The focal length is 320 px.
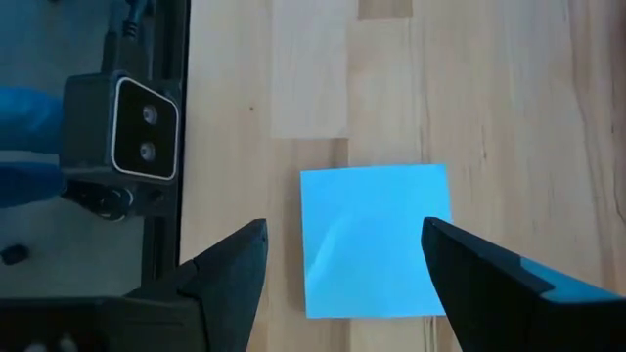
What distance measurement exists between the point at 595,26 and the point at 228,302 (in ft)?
0.70

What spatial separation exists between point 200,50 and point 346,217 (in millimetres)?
125

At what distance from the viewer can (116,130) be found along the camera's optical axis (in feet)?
0.42

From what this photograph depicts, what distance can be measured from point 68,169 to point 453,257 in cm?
14.8

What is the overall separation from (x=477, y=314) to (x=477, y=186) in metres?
0.10

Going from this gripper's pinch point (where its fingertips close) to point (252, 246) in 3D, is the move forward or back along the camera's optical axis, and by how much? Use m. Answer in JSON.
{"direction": "back", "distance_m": 0.023}

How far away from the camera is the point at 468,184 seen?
0.528 feet

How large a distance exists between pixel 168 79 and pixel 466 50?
0.540ft

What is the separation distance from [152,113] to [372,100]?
0.358ft

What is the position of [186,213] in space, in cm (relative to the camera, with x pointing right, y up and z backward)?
(-7.4, -2.0, -17.4)

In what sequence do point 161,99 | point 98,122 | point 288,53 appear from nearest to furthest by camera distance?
point 98,122 → point 161,99 → point 288,53

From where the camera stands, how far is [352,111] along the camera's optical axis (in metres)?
0.17

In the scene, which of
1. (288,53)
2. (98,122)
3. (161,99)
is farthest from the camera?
(288,53)

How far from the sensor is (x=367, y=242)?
0.529ft

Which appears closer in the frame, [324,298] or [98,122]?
[98,122]

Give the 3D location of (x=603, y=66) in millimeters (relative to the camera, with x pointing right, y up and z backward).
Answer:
(144, 57, -159)

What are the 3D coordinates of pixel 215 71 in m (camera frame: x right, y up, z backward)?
(-0.059, 0.060, -0.177)

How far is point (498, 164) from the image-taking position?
0.16m

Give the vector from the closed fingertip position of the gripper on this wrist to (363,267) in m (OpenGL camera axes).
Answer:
(0.012, -0.027, -0.051)

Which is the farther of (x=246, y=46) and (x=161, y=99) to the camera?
(x=246, y=46)

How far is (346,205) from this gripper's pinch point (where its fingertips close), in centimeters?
5.5

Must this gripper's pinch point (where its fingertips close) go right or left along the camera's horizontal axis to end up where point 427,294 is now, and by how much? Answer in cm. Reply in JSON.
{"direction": "right", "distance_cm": 4.2}

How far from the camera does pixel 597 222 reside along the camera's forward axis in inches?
6.08

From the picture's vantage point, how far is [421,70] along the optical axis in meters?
0.17

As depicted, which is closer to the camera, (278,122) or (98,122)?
(98,122)

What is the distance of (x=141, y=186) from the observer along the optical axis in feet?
0.52

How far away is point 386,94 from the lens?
0.550ft
